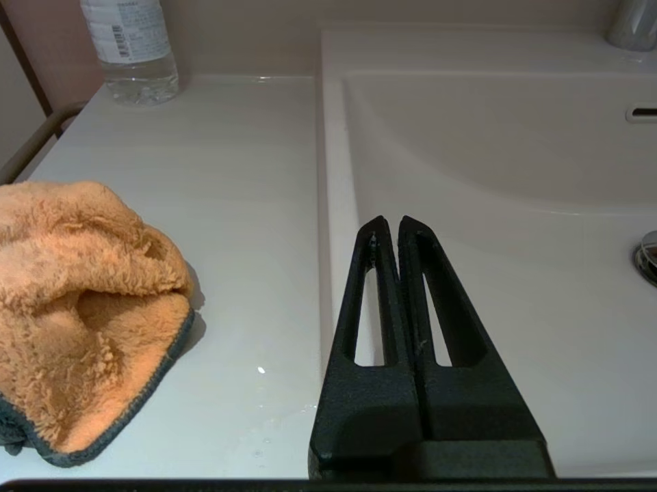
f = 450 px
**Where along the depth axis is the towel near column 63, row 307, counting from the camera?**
20.8 cm

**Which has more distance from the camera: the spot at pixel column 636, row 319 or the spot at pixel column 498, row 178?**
The spot at pixel column 498, row 178

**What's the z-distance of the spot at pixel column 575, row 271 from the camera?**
35.4 cm

